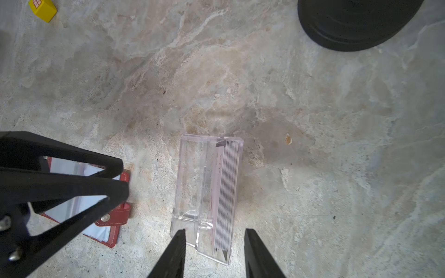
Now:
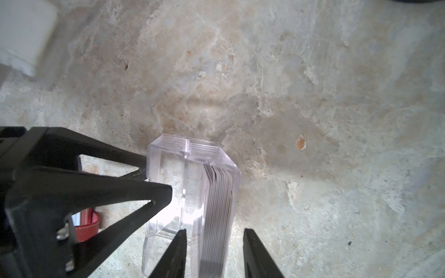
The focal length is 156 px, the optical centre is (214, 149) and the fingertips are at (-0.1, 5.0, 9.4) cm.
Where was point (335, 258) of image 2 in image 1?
[325, 232]
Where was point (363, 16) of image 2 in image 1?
[318, 59]
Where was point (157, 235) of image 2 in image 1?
[178, 219]
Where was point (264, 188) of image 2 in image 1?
[263, 175]
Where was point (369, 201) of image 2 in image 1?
[343, 181]
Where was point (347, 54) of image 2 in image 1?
[312, 80]
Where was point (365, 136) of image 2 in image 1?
[332, 132]
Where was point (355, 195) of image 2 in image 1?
[332, 176]
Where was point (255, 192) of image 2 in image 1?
[257, 178]
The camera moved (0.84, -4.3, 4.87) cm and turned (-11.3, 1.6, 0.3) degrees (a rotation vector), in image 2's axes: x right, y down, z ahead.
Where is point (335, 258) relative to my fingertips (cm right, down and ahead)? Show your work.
In image 1: (325, 232)
Lens distortion: small
Without the rotation = (325, 232) rotated by (11.3, -1.6, -0.3) degrees = (311, 194)
Shift in y = 194 - 258 = -64 px
Pixels from centre = 194 - 149 = 45 px
Depth = (focal length * move down - pixels from centre * move ahead) / shift = (156 * (-4.3) - 45 * 4.87) / (-64) = (-670.8 - 219.15) / (-64) = -889.95 / (-64) = 13.9 cm
Right of the camera: about 10.8 cm
Down from the camera: about 9.0 cm
From the fingertips = (right, down, depth) - fingertips = (10.8, 9.0, 13.9) - (-0.1, 5.0, 9.4) = (10.9, 4.0, 4.5) cm
Between the fingers? no
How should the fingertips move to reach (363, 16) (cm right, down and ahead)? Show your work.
In image 1: (318, 59)
Lens distortion: small
Without the rotation = (318, 59) rotated by (11.3, -1.6, -0.3) degrees = (326, 14)
Shift in x = 326 - 363 = -37 px
Pixels from centre = 326 - 214 = 112 px
Depth = (focal length * move right - pixels from centre * move ahead) / shift = (156 * 0.84 - 112 * 4.87) / (-37) = (131.04 - 545.44) / (-37) = -414.4 / (-37) = 11.2 cm
Right of the camera: about 10.6 cm
Down from the camera: about -8.9 cm
From the fingertips = (right, down, depth) - fingertips = (10.6, -8.9, 11.2) - (-0.1, 5.0, 9.4) = (10.7, -13.9, 1.8) cm
Between the fingers? no
